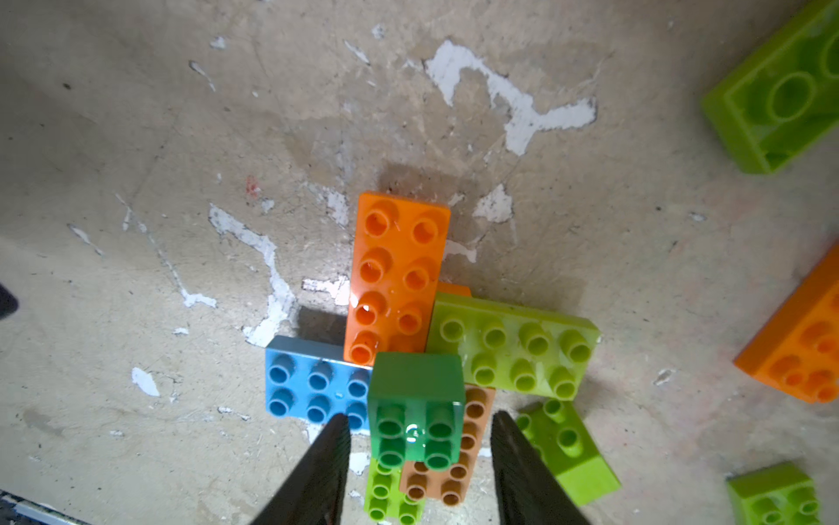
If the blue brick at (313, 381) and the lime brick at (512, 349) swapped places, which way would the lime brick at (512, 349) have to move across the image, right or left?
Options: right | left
left
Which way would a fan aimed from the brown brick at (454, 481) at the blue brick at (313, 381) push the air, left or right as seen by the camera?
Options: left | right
left
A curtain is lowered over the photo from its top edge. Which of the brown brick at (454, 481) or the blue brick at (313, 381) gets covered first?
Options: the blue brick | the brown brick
the blue brick
